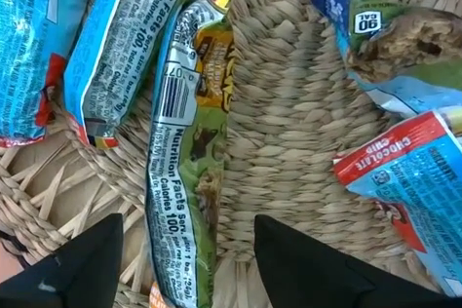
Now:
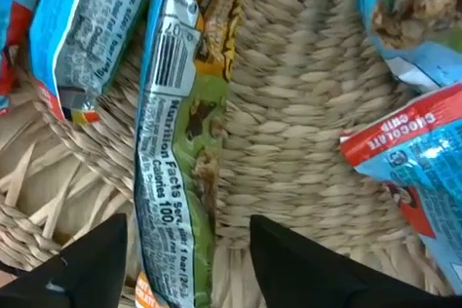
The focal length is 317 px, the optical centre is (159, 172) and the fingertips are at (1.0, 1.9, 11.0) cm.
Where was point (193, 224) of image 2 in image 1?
[195, 233]
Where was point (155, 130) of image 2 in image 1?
[163, 153]
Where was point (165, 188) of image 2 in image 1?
[171, 202]
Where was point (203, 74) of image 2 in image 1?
[203, 107]
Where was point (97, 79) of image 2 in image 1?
[117, 112]
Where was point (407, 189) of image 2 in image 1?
[396, 206]
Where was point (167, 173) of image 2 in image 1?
[172, 190]
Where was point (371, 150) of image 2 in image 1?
[359, 170]
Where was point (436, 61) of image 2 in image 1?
[411, 92]
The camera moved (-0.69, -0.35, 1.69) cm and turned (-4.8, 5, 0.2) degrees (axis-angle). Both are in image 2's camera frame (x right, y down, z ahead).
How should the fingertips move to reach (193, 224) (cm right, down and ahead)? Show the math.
Match in image 1: (195, 233)
Lens distortion: small
Corrected for the turn = (195, 233) rotated by (4.8, -5, -0.2) degrees = (167, 205)
Shift in x = 167 - 193 = -26 px
Pixels from centre = 167 - 159 = 8 px
Depth = (focal length × move right - pixels from centre × move ahead) / shift = (317 × (-0.69) - 8 × 1.69) / (-26) = (-218.73 - 13.52) / (-26) = -232.25 / (-26) = 8.9 cm
Right of the camera = (x - centre x) × depth / focal length = (193 - 159) × 8.9 / 317 = 1.0 cm
Down from the camera = (y - centre y) × depth / focal length = (224 - 172) × 8.9 / 317 = 1.5 cm
From the fingertips = (right, down, depth) - fingertips = (1.0, 1.5, 8.9) - (1.0, 1.9, 11.0) = (0.0, -0.4, -2.1) cm
If I closed now, would that point be between the fingertips? maybe
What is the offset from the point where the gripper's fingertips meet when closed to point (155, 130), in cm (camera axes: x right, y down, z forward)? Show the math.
Match in image 1: (163, 153)
Lens distortion: small
Corrected for the turn = (163, 153) rotated by (4.8, -5, -0.2) degrees = (135, 126)
Shift in x = 135 - 155 = -20 px
Pixels from centre = 135 - 159 = -24 px
Depth = (focal length × move right - pixels from centre × move ahead) / shift = (317 × (-0.69) - (-24) × 1.69) / (-20) = (-218.73 - (-40.56)) / (-20) = -178.17 / (-20) = 8.9 cm
Right of the camera = (x - centre x) × depth / focal length = (155 - 159) × 8.9 / 317 = -0.1 cm
Down from the camera = (y - centre y) × depth / focal length = (130 - 172) × 8.9 / 317 = -1.2 cm
From the fingertips = (right, down, depth) - fingertips = (-0.1, -1.2, 8.9) - (1.0, 1.9, 11.0) = (-1.1, -3.1, -2.1) cm
If I closed now, would that point be between the fingertips? no
